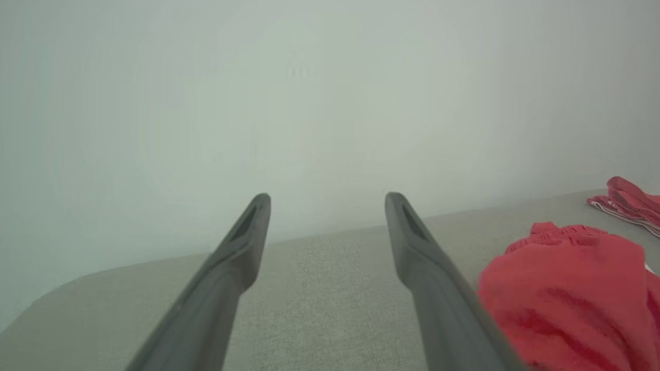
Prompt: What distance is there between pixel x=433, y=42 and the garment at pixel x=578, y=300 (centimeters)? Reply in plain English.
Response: Measured point to point, pixel x=433, y=42 and the garment at pixel x=578, y=300 are 49 centimeters apart.

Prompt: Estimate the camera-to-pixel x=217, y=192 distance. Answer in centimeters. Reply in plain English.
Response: From the lens, pixel x=217, y=192 is about 54 centimeters away.

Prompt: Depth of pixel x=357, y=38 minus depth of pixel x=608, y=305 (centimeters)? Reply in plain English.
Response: In this image, pixel x=357, y=38 is behind pixel x=608, y=305 by roughly 33 centimeters.

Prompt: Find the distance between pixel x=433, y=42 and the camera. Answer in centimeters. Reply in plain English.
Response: The depth of pixel x=433, y=42 is 54 centimeters.

